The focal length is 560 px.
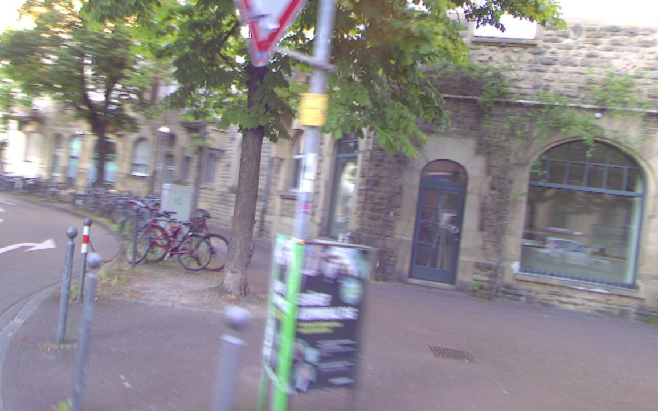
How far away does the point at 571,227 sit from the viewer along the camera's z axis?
677 inches

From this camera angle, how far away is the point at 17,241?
1102cm

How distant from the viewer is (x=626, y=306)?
12.2 metres

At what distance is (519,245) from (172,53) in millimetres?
8030

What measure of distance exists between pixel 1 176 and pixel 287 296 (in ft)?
89.8

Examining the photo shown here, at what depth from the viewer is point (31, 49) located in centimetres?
2170

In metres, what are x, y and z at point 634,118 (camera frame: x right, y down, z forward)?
(6.00, -1.67, 12.12)

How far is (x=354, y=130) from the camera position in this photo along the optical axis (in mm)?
6187

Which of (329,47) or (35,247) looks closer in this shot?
(329,47)

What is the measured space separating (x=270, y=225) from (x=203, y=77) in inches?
475

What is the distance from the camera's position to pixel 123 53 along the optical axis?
20909 mm

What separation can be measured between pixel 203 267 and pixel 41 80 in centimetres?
2199

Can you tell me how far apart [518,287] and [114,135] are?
20898 millimetres

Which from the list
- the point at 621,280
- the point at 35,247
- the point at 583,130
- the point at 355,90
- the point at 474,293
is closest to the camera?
the point at 355,90

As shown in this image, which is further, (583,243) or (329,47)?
(583,243)

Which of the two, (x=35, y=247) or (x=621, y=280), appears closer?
(x=35, y=247)

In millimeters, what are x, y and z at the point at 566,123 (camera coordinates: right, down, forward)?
(4680, -1593, 12022)

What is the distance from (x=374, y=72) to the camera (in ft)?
21.8

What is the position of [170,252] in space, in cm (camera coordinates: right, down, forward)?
(-295, 84, 1014)

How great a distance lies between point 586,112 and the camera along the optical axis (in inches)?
483

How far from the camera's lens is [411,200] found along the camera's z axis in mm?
12750

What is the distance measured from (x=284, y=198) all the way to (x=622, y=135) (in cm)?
944

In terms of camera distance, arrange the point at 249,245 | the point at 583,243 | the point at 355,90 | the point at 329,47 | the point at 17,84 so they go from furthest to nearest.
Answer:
the point at 17,84 → the point at 583,243 → the point at 249,245 → the point at 355,90 → the point at 329,47
